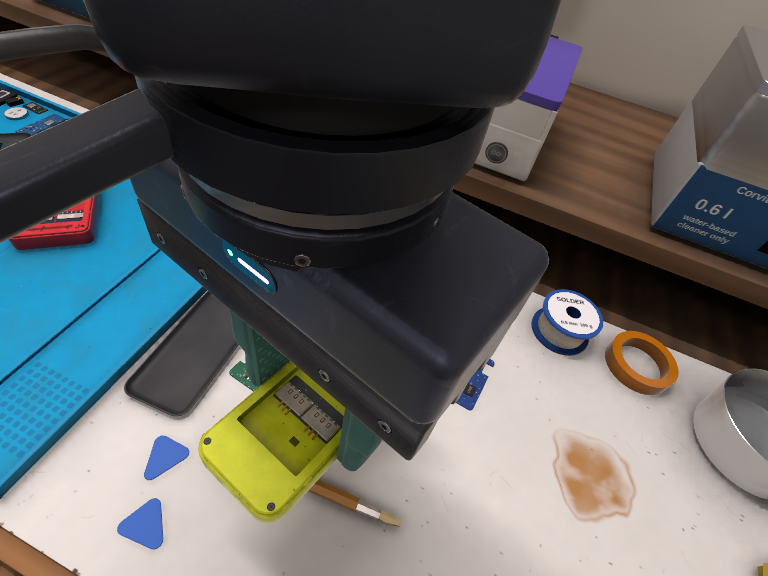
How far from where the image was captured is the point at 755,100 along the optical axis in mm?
266

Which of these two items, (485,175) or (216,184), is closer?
(216,184)

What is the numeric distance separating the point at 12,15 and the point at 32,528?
1.638 feet

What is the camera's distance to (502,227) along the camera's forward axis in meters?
0.107

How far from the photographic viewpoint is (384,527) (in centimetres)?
25.8

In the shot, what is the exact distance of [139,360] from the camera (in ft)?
0.997

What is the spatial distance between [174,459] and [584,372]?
0.974 ft

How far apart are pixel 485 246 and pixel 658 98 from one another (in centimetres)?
51.6

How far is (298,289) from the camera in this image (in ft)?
0.323

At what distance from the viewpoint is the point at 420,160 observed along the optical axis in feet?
0.237

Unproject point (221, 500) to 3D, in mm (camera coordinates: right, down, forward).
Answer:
(-93, 122, 255)

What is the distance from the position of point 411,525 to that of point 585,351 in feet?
0.656

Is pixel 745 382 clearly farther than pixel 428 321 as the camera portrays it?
Yes

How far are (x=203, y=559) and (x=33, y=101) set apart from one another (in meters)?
0.502

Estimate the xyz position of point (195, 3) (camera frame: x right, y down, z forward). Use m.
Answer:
(-0.022, -0.034, 0.053)

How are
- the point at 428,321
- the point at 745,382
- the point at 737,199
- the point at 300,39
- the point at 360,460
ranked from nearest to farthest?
the point at 300,39 < the point at 428,321 < the point at 360,460 < the point at 737,199 < the point at 745,382

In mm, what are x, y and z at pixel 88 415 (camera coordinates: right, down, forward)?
(-183, 79, 276)

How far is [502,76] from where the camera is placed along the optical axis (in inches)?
2.49

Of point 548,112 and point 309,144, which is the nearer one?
point 309,144

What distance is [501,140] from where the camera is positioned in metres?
0.343

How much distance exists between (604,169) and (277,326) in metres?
0.375

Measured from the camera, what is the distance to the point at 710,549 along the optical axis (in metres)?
0.276

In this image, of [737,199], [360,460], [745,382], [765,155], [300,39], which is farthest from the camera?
[745,382]
